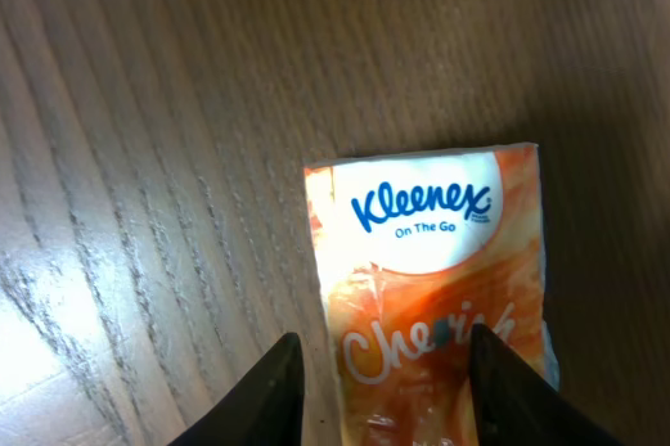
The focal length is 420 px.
Identify whether the orange Kleenex tissue pack at <426, 219> is left or right of the gripper in the image.
Answer: right
Given the wrist camera frame, should the end effector be moved up or down to point directly at the orange Kleenex tissue pack at <426, 219>?
Answer: up
